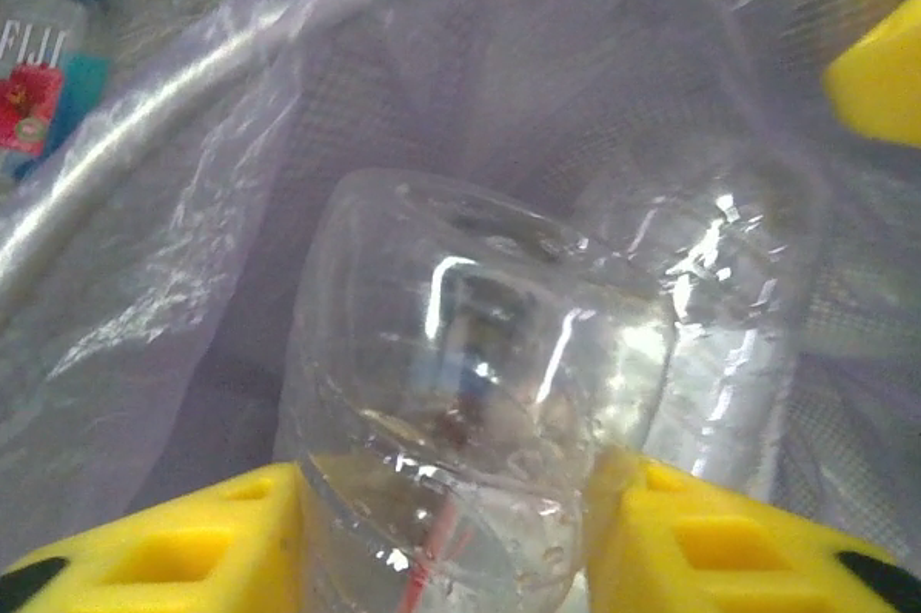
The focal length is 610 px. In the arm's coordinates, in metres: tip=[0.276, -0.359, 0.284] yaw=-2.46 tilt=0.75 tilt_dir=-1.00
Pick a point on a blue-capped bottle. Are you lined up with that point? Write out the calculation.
Blue-capped bottle: pixel (36, 80)
Where the gripper would land if it went straight down: (395, 466)
Error right in the picture ≈ -0.201 m
Error up in the picture ≈ 0.198 m
Picture right, in the arm's axes = (cos(yaw), sin(yaw)) = (cos(-2.46), sin(-2.46)) = (-0.777, -0.630)
Picture up, in the arm's axes = (-sin(yaw), cos(yaw)) = (0.630, -0.777)
Move = error right × picture right + error up × picture up = -0.201 × (-0.777, -0.630) + 0.198 × (0.630, -0.777) = (0.281, -0.027) m
Goal = tip + move = (0.276, -0.359) + (0.281, -0.027) = (0.557, -0.386) m
Distance to move = √(0.281² + (-0.027)²) = 0.282 m
Lined up (within 0.02 m)? 0.282 ≥ 0.02, so no
